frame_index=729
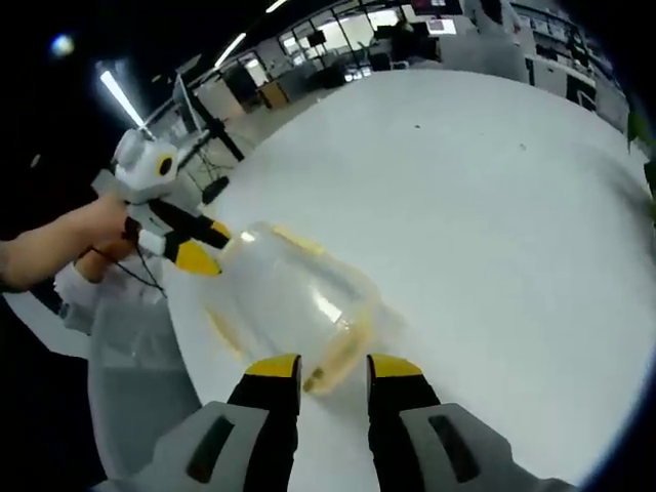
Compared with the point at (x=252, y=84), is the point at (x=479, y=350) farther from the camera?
nope
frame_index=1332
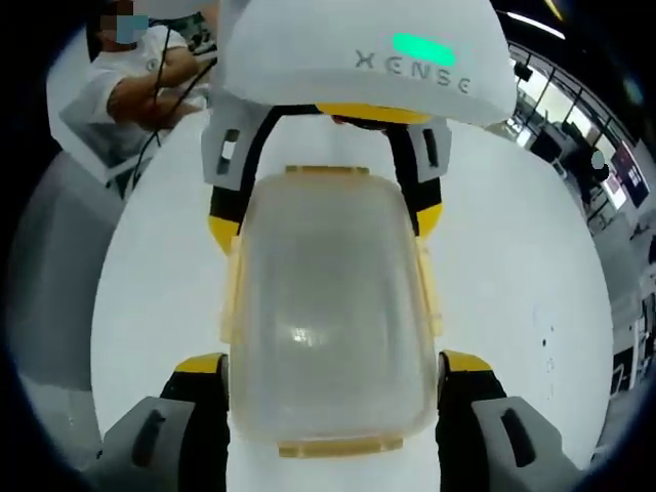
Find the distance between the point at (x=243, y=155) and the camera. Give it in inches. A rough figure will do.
4
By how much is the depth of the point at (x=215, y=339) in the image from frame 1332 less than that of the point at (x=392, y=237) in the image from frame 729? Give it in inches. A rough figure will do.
3
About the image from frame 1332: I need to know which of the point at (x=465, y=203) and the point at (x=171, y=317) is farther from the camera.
point at (x=465, y=203)
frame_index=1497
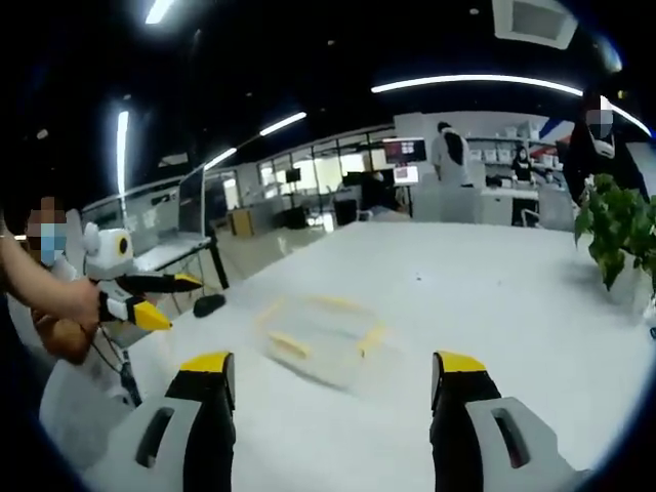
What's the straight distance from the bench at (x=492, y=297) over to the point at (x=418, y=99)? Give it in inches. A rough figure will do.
208
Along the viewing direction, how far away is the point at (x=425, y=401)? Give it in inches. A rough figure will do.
8
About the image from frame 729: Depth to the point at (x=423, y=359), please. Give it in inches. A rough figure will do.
6
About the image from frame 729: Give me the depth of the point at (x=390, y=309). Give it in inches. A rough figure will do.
8
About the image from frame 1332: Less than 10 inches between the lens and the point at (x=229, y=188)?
yep
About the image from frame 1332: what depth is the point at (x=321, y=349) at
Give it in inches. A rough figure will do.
5
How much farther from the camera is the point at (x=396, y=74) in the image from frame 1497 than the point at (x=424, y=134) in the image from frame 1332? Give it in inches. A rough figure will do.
103
